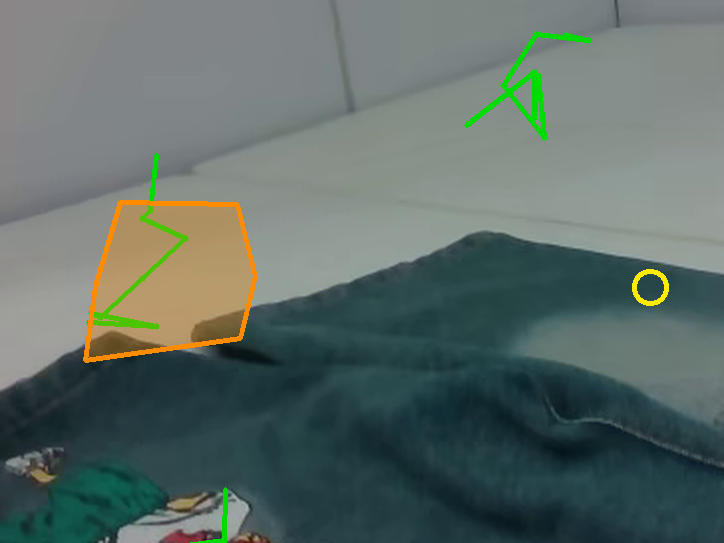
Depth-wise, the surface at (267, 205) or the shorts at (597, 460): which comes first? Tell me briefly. The shorts at (597, 460).
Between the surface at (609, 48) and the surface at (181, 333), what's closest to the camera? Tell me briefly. The surface at (181, 333), I think.
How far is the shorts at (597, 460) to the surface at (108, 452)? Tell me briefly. 21.2 cm
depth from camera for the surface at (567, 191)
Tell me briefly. Approximately 74.9 cm.
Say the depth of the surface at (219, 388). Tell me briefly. Approximately 52.0 cm.
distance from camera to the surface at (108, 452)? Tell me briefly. It's about 48.8 cm away.
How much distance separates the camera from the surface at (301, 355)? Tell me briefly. Roughly 50.9 cm from the viewpoint.
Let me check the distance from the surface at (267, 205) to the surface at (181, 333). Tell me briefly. Close to 23.4 cm.
